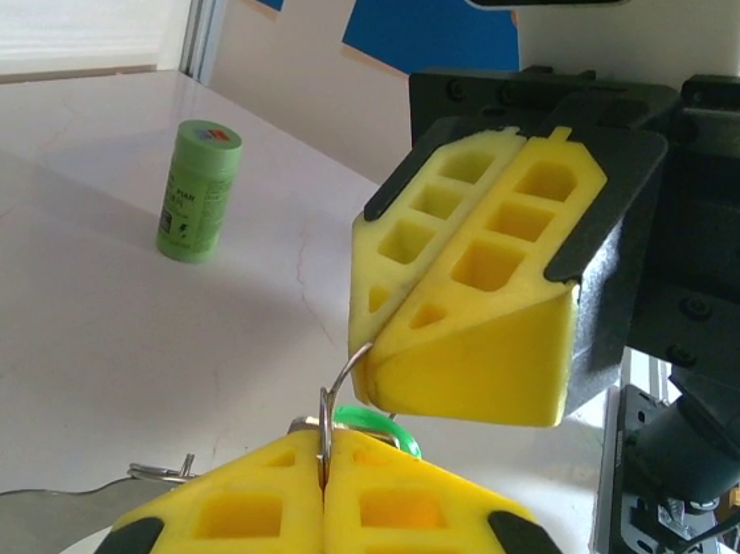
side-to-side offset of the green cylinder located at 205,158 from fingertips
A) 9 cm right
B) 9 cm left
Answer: B
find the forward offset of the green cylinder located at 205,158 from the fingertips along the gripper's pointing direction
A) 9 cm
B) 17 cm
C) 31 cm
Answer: C
